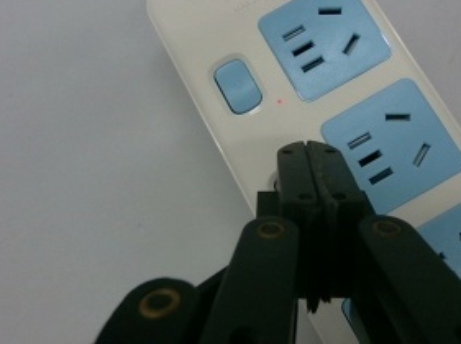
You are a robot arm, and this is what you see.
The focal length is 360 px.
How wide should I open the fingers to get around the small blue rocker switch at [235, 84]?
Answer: 11 millimetres
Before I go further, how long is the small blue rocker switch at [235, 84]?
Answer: 18 millimetres
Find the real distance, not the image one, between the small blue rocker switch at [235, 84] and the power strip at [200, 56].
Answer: 16 millimetres
